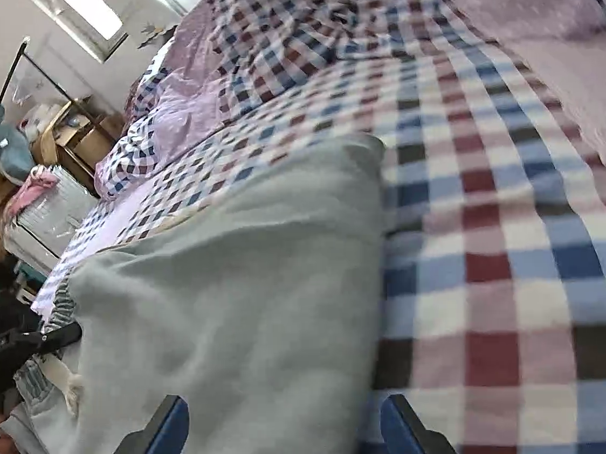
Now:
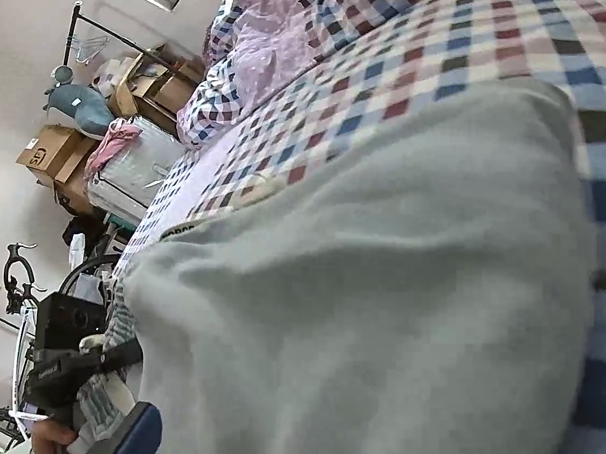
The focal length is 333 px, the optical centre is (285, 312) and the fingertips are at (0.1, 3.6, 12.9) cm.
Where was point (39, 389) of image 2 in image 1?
out of view
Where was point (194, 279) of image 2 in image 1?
[130, 271]
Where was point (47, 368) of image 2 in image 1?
out of view
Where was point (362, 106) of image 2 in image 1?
[254, 160]
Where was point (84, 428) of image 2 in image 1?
[17, 408]
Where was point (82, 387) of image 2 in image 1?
[20, 369]
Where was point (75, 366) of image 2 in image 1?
[21, 340]
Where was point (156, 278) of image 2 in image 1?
[101, 270]
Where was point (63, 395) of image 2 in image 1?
out of view
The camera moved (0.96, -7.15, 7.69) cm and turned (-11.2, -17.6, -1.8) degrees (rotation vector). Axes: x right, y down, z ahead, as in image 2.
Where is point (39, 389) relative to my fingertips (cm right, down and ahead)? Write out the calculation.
Same point in image 1: out of view, so can't triangulate
Depth by eye ≈ 24.0 cm
Right of the camera ≈ -22.8 cm
Down from the camera ≈ 7.1 cm
Offset = (right, down, depth) - fingertips = (-22.8, 7.1, 24.0) - (0.1, 3.6, 12.9) = (-22.9, 3.5, 11.1) cm
Between the fingers? no
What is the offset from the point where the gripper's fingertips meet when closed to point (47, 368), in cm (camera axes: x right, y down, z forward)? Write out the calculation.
Same point in image 1: out of view, so can't triangulate
Depth by eye ≈ 23.4 cm
Right of the camera ≈ -20.9 cm
Down from the camera ≈ 4.8 cm
Offset = (right, down, depth) - fingertips = (-20.9, 4.8, 23.4) - (0.1, 3.6, 12.9) = (-21.0, 1.2, 10.5) cm
Between the fingers? no
